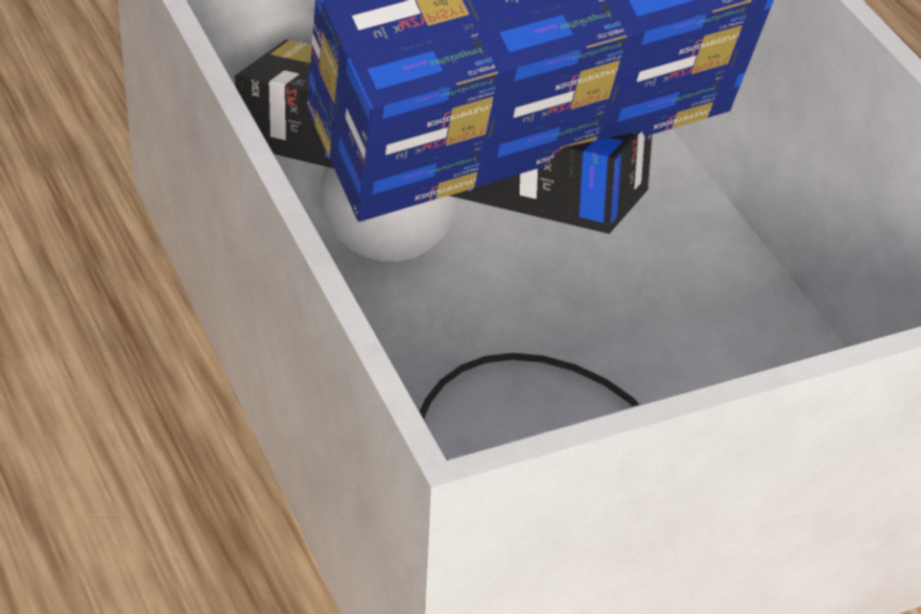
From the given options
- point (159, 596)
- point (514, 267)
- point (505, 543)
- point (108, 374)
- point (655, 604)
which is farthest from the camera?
point (514, 267)

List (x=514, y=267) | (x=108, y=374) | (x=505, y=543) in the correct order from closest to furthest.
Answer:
(x=505, y=543), (x=108, y=374), (x=514, y=267)

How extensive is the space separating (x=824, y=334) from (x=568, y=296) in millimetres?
129

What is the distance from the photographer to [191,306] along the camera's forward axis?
3.360ft

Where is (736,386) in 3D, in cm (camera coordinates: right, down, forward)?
(10.1, 2.9, 75.5)

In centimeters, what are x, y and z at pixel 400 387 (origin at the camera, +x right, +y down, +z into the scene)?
(-2.2, 2.9, 74.8)

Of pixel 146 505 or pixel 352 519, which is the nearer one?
pixel 352 519

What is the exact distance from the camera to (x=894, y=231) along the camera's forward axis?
0.949 metres

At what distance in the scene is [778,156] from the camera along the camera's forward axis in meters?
1.035

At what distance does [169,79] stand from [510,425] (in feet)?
0.741

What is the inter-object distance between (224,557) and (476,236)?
0.246 m

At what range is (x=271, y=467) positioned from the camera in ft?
3.104

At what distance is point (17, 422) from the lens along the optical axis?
0.961m

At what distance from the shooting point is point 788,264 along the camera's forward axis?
1.053 m

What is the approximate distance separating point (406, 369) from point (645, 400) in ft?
0.379

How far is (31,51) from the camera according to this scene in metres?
1.175

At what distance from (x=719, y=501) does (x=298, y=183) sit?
15.10 inches

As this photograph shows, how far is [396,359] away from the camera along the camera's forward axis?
99.8cm

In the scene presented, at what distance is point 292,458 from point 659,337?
0.701ft

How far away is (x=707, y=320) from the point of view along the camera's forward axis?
102.7 centimetres

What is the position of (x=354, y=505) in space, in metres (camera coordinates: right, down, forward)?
(-0.042, 0.079, 0.818)

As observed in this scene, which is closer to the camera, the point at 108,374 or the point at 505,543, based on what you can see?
the point at 505,543
